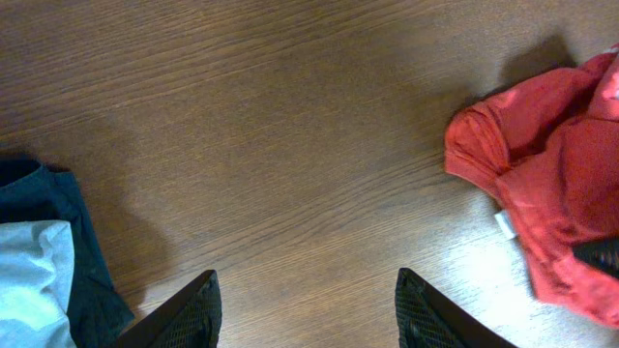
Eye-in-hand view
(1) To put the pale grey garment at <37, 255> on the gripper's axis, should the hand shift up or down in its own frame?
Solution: In the gripper's frame, the vertical direction toward the pale grey garment at <37, 255> is down.
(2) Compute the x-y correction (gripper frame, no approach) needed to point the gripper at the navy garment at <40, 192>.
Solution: Aligning the claw with the navy garment at <40, 192> in gripper coordinates takes 0.213 m to the left and 0.048 m down.
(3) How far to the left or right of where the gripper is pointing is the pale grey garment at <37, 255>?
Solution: For the pale grey garment at <37, 255>: 0.182 m to the left.
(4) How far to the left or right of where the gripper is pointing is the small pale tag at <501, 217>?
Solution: For the small pale tag at <501, 217>: 0.187 m to the right.
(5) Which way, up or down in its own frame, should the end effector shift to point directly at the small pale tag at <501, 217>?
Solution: In the gripper's frame, pointing straight at the small pale tag at <501, 217> requires the gripper to move down.
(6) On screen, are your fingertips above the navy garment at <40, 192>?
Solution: No.
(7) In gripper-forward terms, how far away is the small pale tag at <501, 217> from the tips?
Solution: 0.186 m forward.
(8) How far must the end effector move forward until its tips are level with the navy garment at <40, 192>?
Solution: 0.142 m more.
